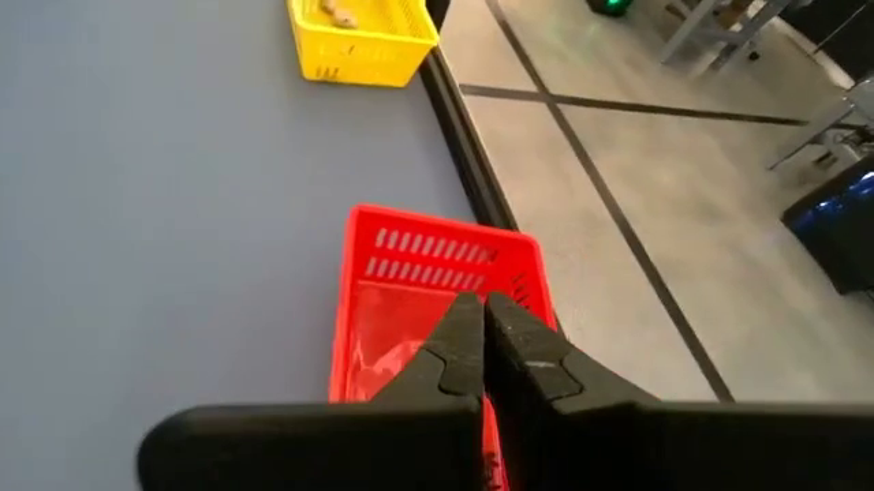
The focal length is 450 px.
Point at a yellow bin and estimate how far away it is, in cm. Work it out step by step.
Location: (372, 55)
Opposite edges: (297, 43), (436, 43)
Span in the image = 436 - 297 = 139 px
Actual span ≈ 10.9 cm
Depth = focal length * actual span / span in the image = 450 * 10.9 / 139 = 35.3 cm
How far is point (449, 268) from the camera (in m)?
0.274
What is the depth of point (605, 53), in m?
2.519
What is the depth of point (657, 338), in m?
1.422
